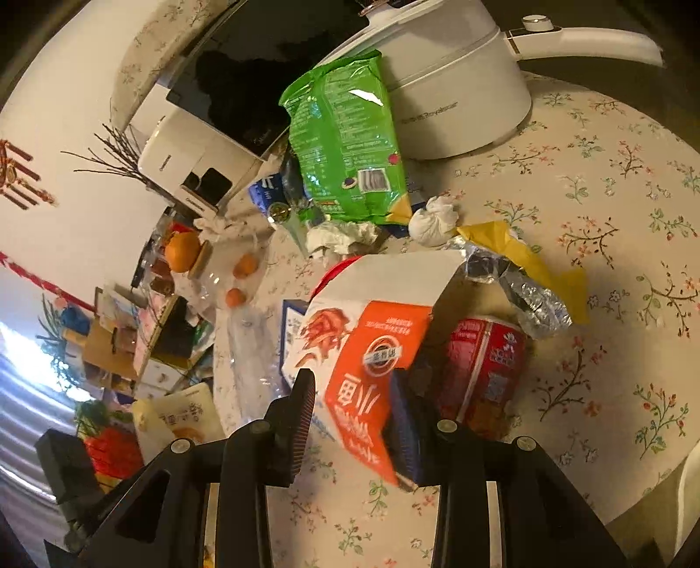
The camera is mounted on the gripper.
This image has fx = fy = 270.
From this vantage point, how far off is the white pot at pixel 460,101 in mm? 184
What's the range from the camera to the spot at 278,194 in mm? 316
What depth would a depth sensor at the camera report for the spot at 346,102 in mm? 188
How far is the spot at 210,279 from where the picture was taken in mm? 454
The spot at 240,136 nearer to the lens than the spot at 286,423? No
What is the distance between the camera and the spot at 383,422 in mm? 132
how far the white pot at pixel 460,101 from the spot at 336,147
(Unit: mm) 132
